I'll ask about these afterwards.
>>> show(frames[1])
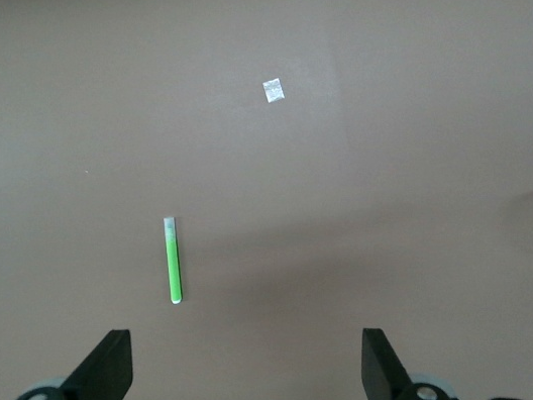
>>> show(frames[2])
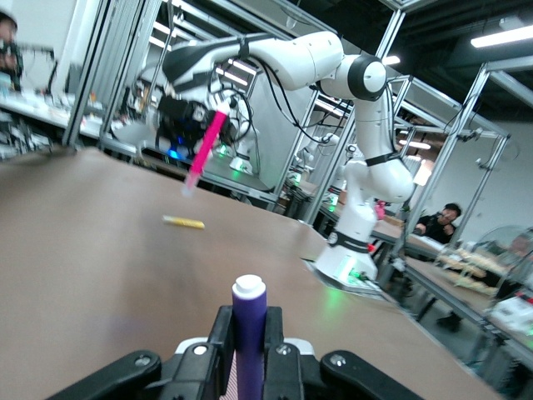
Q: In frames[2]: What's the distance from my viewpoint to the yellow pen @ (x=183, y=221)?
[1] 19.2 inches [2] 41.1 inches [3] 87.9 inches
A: [2]
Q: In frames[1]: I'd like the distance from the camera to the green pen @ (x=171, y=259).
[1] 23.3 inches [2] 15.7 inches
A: [1]
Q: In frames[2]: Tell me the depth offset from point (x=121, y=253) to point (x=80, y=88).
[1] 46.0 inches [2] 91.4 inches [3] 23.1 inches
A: [3]
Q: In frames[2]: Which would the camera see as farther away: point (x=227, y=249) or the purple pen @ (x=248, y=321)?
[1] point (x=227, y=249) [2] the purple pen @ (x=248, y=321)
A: [1]
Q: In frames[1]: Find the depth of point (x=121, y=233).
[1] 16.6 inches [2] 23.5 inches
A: [2]
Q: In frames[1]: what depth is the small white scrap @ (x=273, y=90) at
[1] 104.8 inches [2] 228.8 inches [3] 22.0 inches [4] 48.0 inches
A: [3]
